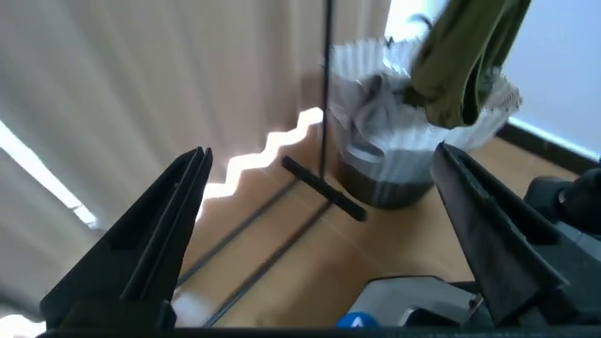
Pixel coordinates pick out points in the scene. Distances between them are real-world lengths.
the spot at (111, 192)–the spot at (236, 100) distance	43 centimeters
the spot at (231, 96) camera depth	91 centimeters
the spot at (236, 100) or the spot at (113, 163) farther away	the spot at (236, 100)
